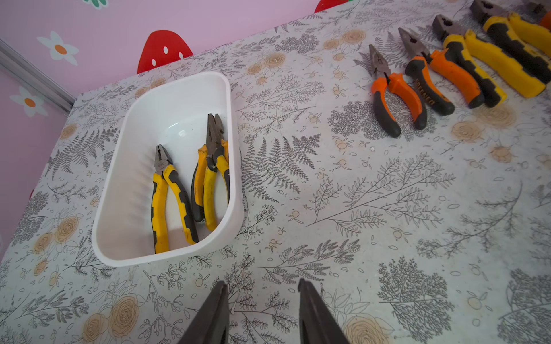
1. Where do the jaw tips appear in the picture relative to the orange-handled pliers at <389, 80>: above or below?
below
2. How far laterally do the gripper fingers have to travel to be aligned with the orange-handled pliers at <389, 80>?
right: 16.6 cm
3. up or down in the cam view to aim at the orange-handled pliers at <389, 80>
up
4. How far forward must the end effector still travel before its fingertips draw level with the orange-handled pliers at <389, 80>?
23.1 cm
